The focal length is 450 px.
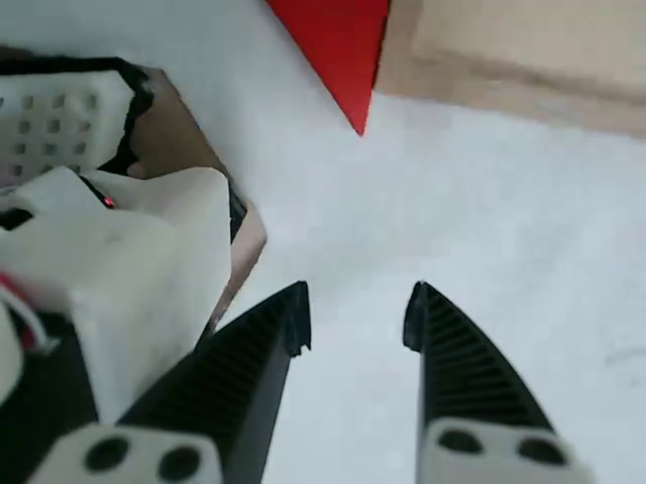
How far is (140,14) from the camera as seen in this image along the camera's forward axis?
0.157m

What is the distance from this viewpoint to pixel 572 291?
7.51 inches

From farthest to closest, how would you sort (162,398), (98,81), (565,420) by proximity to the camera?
(565,420) > (98,81) > (162,398)

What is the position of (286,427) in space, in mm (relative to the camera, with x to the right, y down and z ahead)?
(-24, 94, 231)

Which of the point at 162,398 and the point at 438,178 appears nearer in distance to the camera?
the point at 162,398

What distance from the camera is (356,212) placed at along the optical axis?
180 millimetres

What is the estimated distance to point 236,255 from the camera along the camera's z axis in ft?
0.612

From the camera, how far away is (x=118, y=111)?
158mm

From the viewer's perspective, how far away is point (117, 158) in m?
0.168

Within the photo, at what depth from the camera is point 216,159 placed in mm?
174

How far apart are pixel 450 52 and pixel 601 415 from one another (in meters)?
0.182

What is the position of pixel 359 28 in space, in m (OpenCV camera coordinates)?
(0.009, -0.071, 0.152)

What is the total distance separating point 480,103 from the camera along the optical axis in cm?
16.1

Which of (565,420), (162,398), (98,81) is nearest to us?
(162,398)

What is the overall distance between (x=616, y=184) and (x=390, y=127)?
8.8 cm

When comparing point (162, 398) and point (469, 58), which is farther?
point (469, 58)

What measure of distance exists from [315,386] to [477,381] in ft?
0.454

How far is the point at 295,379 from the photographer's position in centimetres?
21.8

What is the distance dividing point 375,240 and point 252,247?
51mm

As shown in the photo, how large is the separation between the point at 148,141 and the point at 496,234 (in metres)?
0.140

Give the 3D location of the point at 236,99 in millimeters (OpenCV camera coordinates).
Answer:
(-35, -52, 165)

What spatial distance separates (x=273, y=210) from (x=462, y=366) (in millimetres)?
107

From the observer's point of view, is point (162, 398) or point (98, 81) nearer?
point (162, 398)
